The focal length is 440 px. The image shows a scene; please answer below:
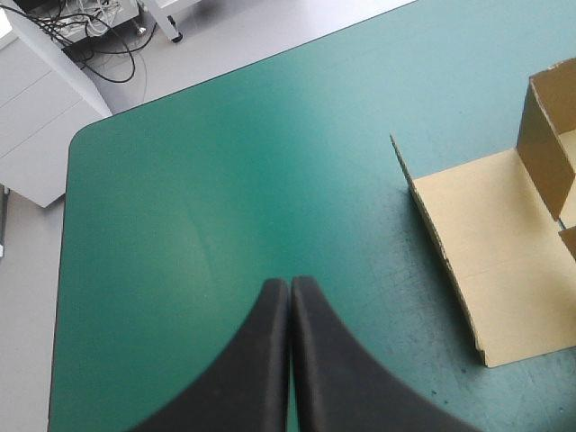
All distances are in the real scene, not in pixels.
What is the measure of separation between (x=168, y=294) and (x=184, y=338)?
0.053 m

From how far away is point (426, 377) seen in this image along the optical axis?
36.6 cm

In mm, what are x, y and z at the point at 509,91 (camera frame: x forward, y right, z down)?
(470, 236, -108)

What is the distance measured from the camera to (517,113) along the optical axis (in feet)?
1.495

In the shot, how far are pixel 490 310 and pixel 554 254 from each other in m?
0.074

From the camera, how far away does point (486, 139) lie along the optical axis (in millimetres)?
451

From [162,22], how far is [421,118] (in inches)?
69.42

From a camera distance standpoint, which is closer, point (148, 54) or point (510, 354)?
point (510, 354)

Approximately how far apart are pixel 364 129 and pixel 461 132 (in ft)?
0.328

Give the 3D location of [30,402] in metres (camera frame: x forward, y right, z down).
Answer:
(1.375, -0.778, 0.640)

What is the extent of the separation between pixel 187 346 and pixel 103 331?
102 millimetres

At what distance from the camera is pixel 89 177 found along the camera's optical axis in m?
0.592

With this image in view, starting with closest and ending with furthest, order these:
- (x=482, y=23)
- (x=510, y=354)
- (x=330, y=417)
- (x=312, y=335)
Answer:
1. (x=330, y=417)
2. (x=312, y=335)
3. (x=510, y=354)
4. (x=482, y=23)

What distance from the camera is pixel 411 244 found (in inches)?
16.61

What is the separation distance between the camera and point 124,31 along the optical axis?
2161 millimetres

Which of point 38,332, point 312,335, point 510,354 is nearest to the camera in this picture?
point 312,335

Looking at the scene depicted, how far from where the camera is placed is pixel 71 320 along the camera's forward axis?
491mm

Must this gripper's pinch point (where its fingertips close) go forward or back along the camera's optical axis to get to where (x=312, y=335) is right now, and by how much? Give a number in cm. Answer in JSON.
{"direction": "back", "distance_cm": 3.4}

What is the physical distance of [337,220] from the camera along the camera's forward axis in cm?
45.6

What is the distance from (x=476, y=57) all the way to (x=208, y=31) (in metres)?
1.656

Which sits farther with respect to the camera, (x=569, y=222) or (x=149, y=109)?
(x=149, y=109)

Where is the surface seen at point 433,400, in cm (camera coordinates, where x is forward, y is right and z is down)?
(35.7, 11.8, 16.5)

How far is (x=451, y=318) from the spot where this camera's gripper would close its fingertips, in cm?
30.6

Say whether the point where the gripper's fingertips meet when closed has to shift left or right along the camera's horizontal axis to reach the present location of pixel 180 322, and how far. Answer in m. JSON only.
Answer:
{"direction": "left", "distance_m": 0.107}

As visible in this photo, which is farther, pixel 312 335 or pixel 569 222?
pixel 569 222

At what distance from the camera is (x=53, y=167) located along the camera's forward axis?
5.309ft

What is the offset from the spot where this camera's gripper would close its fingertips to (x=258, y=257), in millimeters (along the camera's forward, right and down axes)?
(341, -28, 35)
